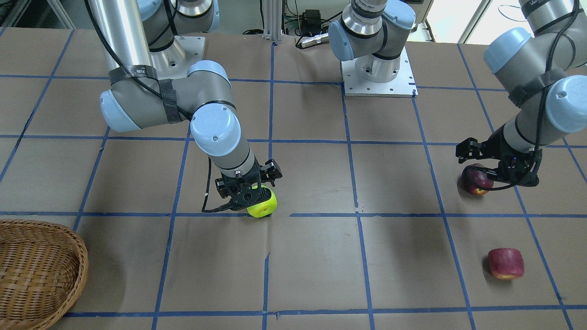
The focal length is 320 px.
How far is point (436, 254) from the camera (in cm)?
82.6
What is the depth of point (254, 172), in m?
0.639
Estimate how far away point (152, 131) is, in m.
0.965
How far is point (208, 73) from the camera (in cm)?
57.4
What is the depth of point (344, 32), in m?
0.883
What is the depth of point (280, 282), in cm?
76.8
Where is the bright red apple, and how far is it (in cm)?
(503, 263), 75.6 cm
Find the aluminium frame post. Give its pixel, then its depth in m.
(273, 8), 1.088 m
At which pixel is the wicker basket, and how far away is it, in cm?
(44, 266), 74.3 cm
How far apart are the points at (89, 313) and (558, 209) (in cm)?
123.6
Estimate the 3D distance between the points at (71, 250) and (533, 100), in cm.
99.3
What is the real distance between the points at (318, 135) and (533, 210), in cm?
64.3
